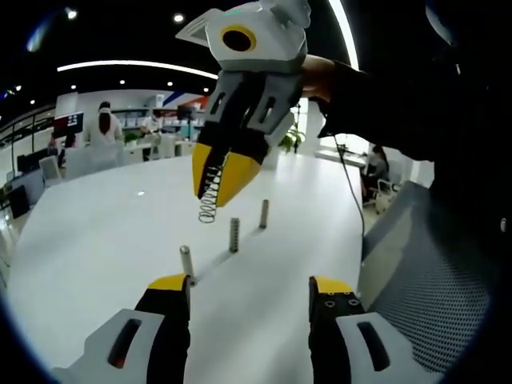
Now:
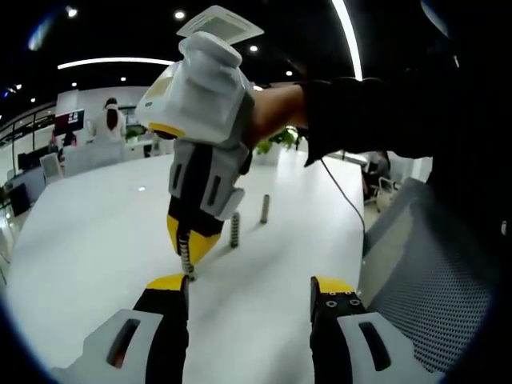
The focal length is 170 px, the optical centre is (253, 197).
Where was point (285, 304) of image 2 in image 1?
[285, 306]
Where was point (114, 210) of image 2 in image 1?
[115, 214]
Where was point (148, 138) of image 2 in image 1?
[147, 142]
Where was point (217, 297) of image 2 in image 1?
[218, 300]
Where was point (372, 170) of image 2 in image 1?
[371, 172]
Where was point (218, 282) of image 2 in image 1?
[219, 285]
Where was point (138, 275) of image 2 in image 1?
[140, 279]
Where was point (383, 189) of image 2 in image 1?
[382, 191]
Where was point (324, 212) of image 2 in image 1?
[323, 215]
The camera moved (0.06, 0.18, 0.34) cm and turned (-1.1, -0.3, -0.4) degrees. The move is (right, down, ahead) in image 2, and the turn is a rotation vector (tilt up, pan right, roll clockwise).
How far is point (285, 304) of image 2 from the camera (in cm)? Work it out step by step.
In image 1: (285, 306)
Lens distortion: too large to triangulate
Depth ≈ 16.5 cm
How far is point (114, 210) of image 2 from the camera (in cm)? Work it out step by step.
In image 1: (115, 214)
Lens distortion: too large to triangulate
Depth ≈ 30.7 cm
